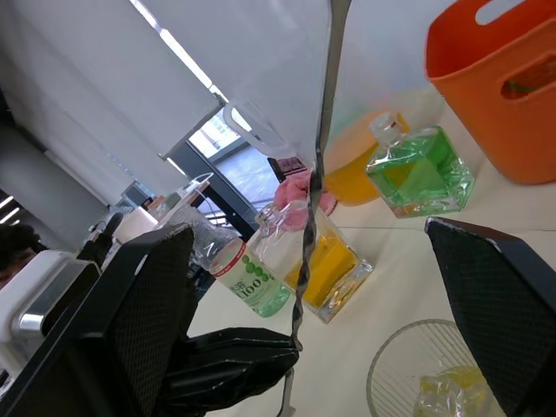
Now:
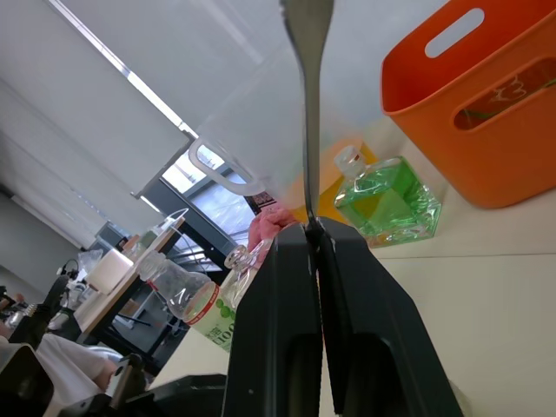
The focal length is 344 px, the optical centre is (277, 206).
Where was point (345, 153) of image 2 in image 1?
[381, 119]
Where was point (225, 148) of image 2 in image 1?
[260, 110]
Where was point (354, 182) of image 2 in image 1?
[388, 149]
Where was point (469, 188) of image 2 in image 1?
[507, 161]
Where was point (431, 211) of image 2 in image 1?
[463, 185]
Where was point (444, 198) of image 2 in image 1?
[478, 173]
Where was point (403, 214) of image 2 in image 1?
[434, 185]
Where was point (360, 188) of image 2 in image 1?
[394, 156]
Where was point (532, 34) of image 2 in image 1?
out of view
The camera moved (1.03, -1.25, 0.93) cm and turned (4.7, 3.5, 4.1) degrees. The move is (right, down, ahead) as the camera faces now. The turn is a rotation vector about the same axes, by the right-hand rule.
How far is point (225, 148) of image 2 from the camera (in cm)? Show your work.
Match in image 1: (260, 110)
Lens distortion: small
With the camera's turn undone = (260, 110) rotated by (-4.7, -3.5, -4.1) degrees = (234, 142)
Shift in x = 234 - 225 = 9 px, too small to triangulate
Estimated depth ≈ 51.4 cm
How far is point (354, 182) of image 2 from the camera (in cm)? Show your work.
Match in image 1: (388, 149)
Lens distortion: small
With the camera's turn undone = (388, 149) rotated by (-4.7, -3.5, -4.1) degrees = (361, 172)
Shift in y = 172 - 182 = -10 px
Pixels from centre = 172 - 206 = -34 px
Depth = (focal length · move down - pixels from centre · move ahead) / shift = (344 · (-1.25) - (-34) · 0.93) / (-10) = (-430 - (-31.62)) / (-10) = -398.38 / (-10) = 39.8 cm
